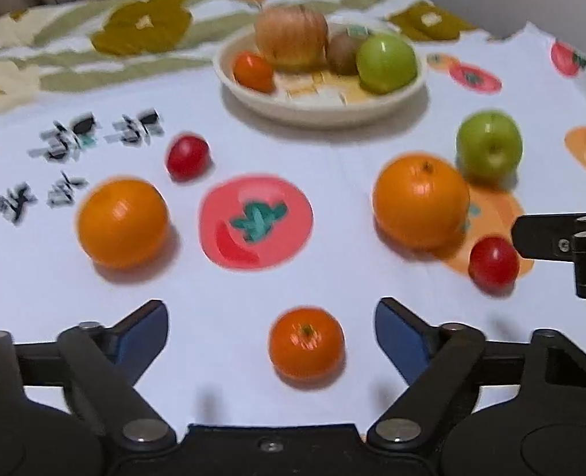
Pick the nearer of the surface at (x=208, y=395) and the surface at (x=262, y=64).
surface at (x=208, y=395)
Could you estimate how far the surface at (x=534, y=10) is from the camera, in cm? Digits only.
86.7
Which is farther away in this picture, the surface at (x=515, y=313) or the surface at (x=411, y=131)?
surface at (x=411, y=131)
